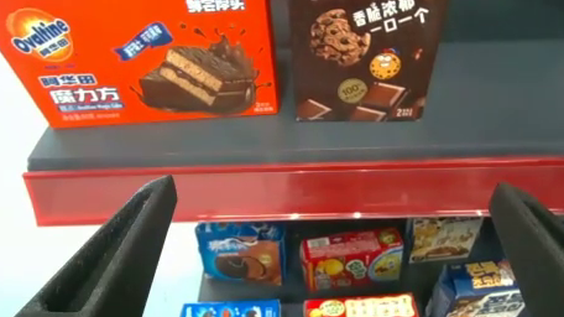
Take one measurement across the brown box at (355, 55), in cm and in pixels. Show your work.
True span ≈ 8.4 cm
Opposite edges: (292, 55), (434, 55)
Span in pixels = 434 − 292 = 142 px
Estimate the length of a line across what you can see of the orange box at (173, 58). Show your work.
True span ≈ 16.5 cm
Opposite edges: (6, 58), (272, 58)
Span in pixels = 272 − 6 = 266 px
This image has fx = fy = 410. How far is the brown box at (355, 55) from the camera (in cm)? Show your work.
Distance from the camera = focal length × true span ÷ span in pixels = 410 × 8.4 ÷ 142 = 24.3 cm
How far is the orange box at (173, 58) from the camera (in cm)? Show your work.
Distance from the camera = focal length × true span ÷ span in pixels = 410 × 16.5 ÷ 266 = 25.4 cm
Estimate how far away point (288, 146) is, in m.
0.268
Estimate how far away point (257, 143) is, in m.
0.273
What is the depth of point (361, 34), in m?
0.233
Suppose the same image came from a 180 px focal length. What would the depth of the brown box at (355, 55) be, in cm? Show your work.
Distance from the camera = focal length × true span ÷ span in pixels = 180 × 8.4 ÷ 142 = 10.6 cm
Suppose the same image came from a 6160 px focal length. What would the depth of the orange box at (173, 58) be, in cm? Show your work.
Distance from the camera = focal length × true span ÷ span in pixels = 6160 × 16.5 ÷ 266 = 382.1 cm
